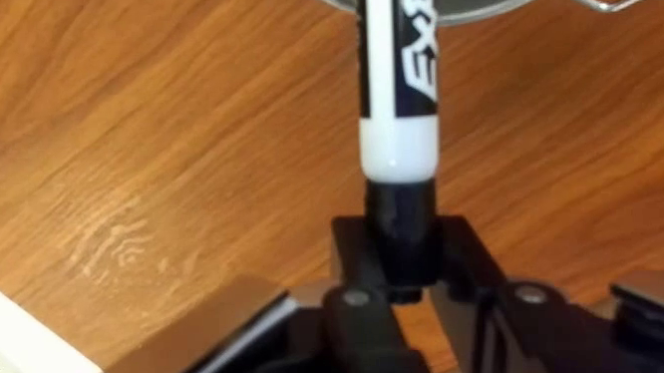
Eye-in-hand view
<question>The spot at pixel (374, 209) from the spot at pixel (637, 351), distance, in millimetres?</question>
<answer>59 mm</answer>
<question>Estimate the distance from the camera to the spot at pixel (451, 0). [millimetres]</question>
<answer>186 mm</answer>
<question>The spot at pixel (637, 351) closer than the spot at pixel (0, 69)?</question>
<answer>Yes</answer>
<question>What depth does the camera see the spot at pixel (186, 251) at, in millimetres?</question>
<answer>321 mm</answer>
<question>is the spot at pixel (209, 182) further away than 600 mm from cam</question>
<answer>No</answer>
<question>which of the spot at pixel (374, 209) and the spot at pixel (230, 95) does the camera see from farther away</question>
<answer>The spot at pixel (230, 95)</answer>
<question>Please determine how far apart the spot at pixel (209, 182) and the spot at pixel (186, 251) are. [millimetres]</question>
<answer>41 mm</answer>
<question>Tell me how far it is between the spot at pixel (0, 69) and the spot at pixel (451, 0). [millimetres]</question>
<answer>186 mm</answer>
